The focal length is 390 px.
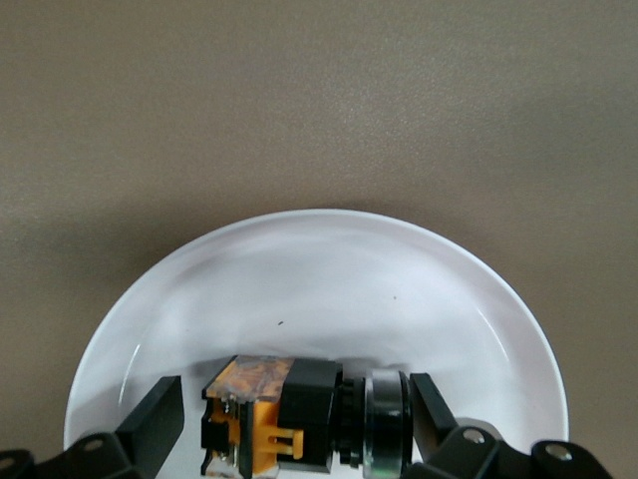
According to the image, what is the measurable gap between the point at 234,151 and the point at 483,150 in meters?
0.093

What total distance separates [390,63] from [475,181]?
54 millimetres

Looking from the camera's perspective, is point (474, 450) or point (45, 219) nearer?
point (474, 450)

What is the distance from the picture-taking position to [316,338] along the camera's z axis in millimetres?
152

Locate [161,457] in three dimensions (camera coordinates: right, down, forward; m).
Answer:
(-0.054, 0.074, 0.130)

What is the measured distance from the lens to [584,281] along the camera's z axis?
0.155 meters

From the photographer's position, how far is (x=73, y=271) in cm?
14.6

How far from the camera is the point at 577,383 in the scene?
0.532 ft

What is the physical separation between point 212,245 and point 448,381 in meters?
0.107

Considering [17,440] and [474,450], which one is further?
[17,440]

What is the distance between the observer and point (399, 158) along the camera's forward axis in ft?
0.473

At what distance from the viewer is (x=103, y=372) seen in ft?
0.457

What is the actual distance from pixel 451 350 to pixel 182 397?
10.7 cm

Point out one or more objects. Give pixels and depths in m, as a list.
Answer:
- orange switch (300, 420): 0.120 m

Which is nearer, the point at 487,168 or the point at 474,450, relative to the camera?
the point at 474,450

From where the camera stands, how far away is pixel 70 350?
0.496 feet

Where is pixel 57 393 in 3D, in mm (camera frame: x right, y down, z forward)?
(-106, 61, 154)

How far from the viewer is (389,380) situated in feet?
0.434
